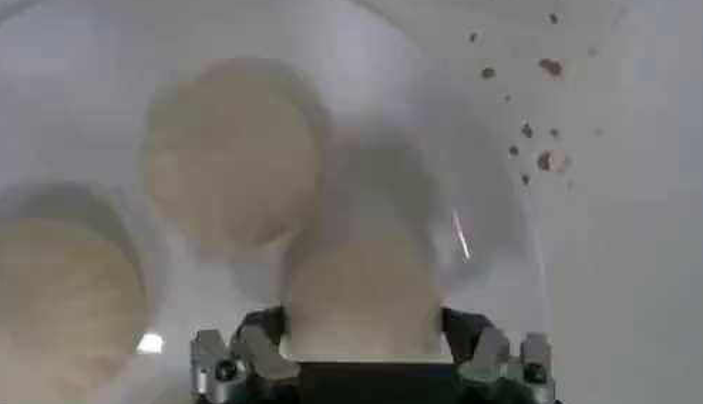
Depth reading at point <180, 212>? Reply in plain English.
Point <180, 212> sits about 22.4 cm away.
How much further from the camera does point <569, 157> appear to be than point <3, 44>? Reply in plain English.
About 7.5 cm.
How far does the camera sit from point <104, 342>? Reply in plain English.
About 20.0 cm from the camera.
